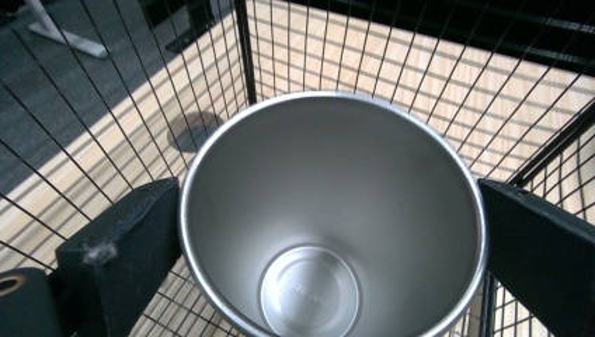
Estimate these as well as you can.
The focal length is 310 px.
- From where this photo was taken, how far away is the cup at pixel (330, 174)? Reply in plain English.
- The distance from the camera to the cup at pixel (330, 174) is 5.4 in.
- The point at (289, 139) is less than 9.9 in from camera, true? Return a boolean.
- True
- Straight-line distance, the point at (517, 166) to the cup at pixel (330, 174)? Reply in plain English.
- The point at (517, 166) and the cup at pixel (330, 174) are 8.0 in apart.
